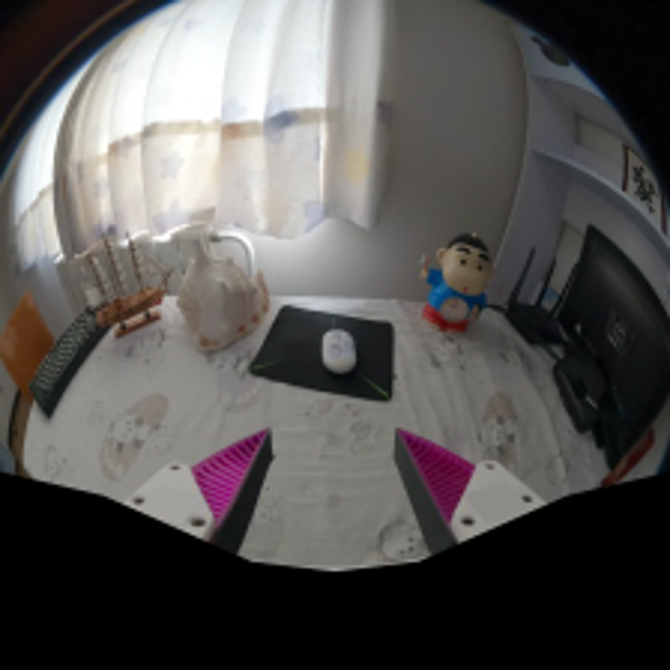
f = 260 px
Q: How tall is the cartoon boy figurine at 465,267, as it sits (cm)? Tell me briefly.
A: It stands 21.3 cm high.
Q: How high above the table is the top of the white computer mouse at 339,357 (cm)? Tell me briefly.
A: Its top is 2.8 cm up.
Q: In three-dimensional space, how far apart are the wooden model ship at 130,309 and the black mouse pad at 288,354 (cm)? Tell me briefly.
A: That's roughly 37.1 cm.
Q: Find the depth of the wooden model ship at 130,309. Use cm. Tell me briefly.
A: 43.1 cm, roughly.
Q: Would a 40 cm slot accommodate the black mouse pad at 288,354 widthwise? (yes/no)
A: yes
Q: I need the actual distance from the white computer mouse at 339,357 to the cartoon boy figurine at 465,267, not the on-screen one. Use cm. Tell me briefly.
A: About 29.6 cm.
